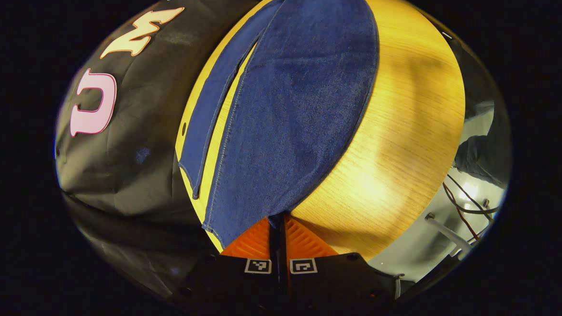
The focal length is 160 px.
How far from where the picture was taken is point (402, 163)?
0.07 m

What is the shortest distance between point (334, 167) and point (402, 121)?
63mm

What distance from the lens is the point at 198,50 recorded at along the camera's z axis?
438mm

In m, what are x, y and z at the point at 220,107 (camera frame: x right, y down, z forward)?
(-0.112, -0.106, 0.255)

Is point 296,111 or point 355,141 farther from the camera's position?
point 296,111

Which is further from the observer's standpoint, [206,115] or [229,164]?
[206,115]

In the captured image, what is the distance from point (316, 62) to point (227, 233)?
27.1cm

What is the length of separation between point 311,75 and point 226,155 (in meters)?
0.16

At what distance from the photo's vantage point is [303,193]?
12.3 centimetres

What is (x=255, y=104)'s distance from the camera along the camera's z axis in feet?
0.57

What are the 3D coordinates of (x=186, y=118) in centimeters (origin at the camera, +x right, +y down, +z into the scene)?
(-37.1, -17.6, 49.9)

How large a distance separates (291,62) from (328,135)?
0.362 ft

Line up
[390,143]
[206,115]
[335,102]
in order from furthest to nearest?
[206,115], [335,102], [390,143]

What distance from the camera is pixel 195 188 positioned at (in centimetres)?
30.1

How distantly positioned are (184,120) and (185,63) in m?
0.30

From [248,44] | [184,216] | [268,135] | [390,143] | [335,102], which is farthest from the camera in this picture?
[184,216]

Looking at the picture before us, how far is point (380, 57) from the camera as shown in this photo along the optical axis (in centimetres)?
7.8

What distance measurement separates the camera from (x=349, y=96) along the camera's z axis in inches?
3.84

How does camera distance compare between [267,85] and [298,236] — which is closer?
[298,236]

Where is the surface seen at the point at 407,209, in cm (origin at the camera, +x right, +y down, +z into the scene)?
(8.1, 3.9, 6.8)

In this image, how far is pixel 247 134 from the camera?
17.9cm

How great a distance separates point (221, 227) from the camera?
20.9 centimetres

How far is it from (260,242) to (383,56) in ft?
0.62
